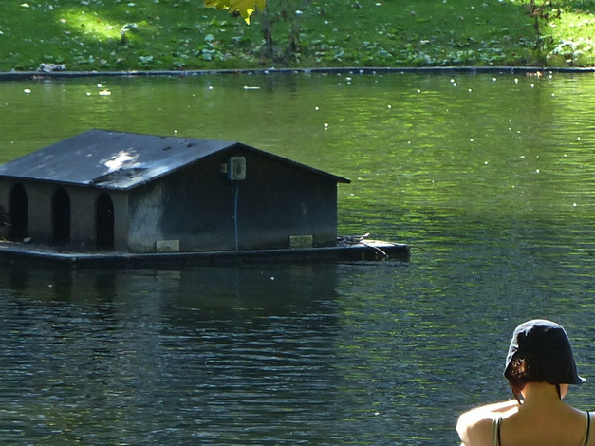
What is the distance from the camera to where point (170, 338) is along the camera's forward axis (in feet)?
127

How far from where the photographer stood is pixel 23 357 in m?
36.7

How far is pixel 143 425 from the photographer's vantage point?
3101cm

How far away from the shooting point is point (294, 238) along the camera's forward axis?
50.2 m

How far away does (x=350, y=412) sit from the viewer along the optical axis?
3176 cm

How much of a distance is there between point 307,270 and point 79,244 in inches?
146

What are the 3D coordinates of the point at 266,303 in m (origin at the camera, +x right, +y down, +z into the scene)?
(-0.34, 0.86, 43.01)

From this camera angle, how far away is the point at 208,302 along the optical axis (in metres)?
43.2

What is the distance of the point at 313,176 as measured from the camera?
50033 millimetres

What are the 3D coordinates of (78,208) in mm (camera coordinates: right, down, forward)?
(-2754, -184, 50319)

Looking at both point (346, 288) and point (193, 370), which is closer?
point (193, 370)

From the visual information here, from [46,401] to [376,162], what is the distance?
40780 mm

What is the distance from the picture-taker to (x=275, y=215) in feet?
164

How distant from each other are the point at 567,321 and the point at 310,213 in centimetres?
1038

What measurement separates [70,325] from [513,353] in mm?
24754

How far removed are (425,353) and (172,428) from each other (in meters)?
6.39

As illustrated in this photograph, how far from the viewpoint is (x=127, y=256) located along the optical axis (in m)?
48.0

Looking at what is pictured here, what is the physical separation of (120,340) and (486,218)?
19.3 metres

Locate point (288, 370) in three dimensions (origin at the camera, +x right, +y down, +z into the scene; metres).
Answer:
(-0.08, 1.31, 35.53)
